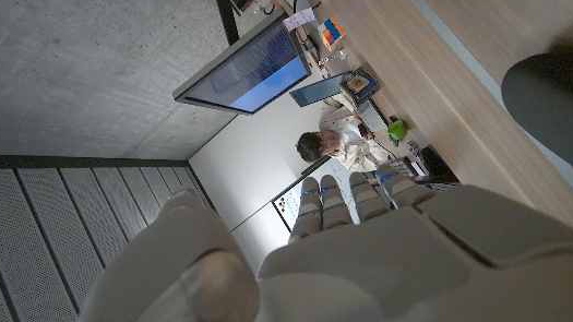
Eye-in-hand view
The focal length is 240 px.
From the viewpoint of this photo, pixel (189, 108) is 1947 millimetres away.
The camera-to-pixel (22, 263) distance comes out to 1050 millimetres.
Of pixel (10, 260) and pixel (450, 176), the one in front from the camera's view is pixel (450, 176).
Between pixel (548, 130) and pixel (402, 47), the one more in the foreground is pixel (548, 130).
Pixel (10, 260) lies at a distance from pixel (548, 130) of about 1684 millimetres.
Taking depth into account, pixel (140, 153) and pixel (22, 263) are 1083 millimetres apart.
